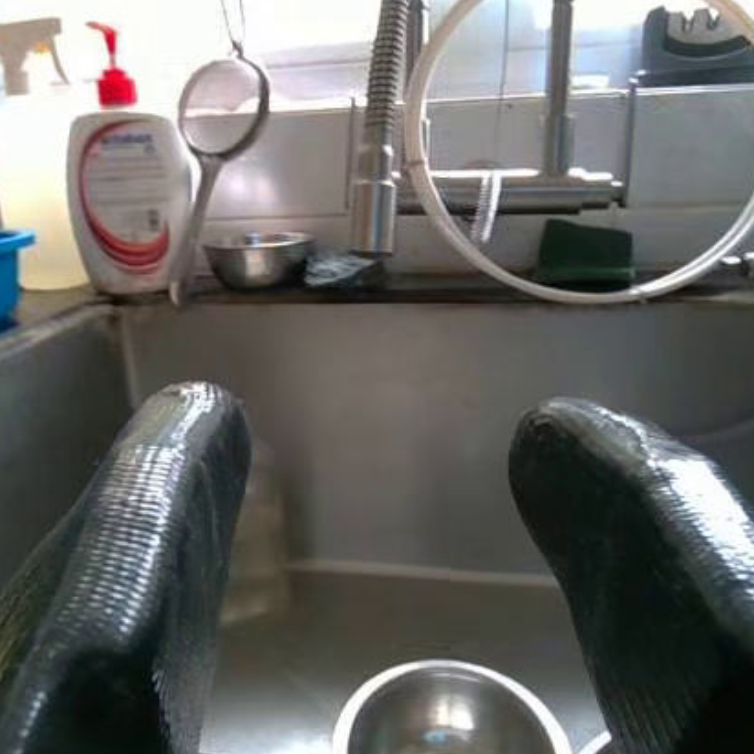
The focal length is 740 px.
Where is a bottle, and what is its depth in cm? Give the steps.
Location: (132, 171)
Opposite edges: (130, 77), (130, 293)
Size in the image = 293 - 77 = 216 px
Actual size ≈ 15.8 cm
Depth = focal length × actual size / size in the image = 740 × 15.8 / 216 = 54.1 cm
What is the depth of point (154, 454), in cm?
7.3
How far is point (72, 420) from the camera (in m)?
0.50
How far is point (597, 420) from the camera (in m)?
0.08
